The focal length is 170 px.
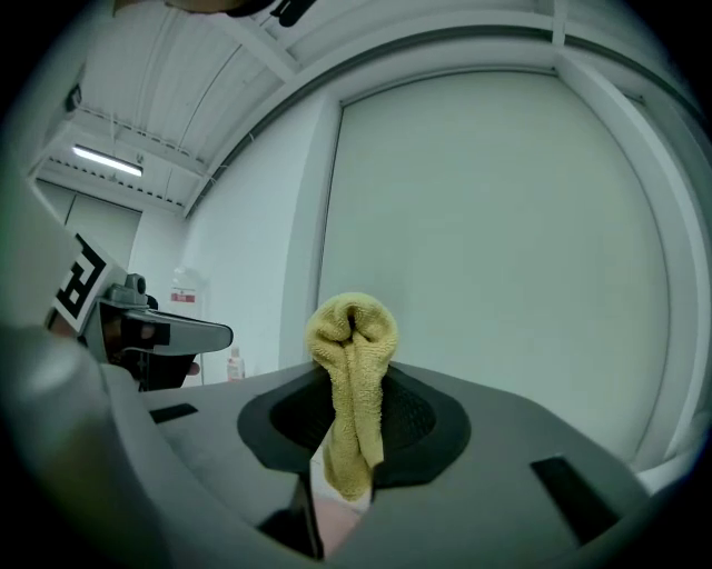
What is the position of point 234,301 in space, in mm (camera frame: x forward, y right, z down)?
(787, -665, 111)

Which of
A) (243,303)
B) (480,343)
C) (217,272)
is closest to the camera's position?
(480,343)

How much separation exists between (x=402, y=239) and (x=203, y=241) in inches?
79.64

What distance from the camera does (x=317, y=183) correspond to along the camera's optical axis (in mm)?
757

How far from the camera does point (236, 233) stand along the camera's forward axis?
2.988ft

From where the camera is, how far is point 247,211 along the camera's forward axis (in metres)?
0.884

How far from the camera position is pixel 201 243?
1.431 meters

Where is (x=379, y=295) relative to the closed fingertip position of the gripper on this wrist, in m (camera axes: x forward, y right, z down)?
(0.476, 0.085, -0.005)

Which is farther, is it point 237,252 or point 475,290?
point 237,252

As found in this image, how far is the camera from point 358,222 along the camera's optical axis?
675 mm

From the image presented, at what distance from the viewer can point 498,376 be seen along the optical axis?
14.33 inches

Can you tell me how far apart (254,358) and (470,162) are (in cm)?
118.6

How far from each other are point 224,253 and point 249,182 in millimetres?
538

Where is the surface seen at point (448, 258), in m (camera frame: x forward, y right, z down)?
(0.493, 0.289, -0.072)

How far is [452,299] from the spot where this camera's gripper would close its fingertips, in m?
0.467

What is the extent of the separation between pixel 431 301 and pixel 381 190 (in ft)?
1.594

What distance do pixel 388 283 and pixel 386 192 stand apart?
1.233 feet

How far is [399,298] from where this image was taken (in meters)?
0.547

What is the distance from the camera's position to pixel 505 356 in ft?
1.206

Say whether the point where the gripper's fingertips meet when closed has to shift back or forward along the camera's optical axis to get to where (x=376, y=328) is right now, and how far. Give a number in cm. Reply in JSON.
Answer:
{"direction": "back", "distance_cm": 1.9}

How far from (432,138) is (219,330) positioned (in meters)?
0.928

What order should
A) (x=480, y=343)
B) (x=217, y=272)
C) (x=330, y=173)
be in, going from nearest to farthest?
(x=480, y=343) → (x=330, y=173) → (x=217, y=272)

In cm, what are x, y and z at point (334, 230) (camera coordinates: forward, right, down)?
(73.1, -10.4, -22.7)

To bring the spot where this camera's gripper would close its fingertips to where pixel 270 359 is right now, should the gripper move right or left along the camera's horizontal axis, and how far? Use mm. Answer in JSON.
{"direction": "left", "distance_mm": 326}

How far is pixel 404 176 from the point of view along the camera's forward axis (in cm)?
60.9

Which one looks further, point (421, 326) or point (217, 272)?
point (217, 272)

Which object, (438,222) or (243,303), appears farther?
(243,303)
